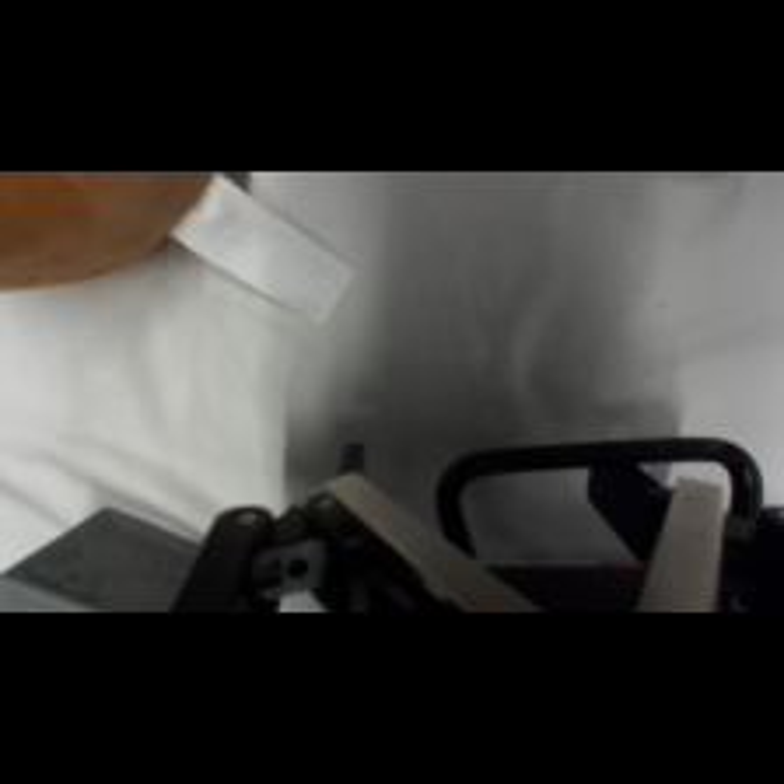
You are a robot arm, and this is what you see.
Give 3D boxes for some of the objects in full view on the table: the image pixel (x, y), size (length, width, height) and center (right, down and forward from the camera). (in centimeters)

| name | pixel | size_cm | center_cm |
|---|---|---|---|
| white rectangular block | [229, 229] | [5.4, 2.6, 2.4] | [-4.3, -4.9, 15.4] |

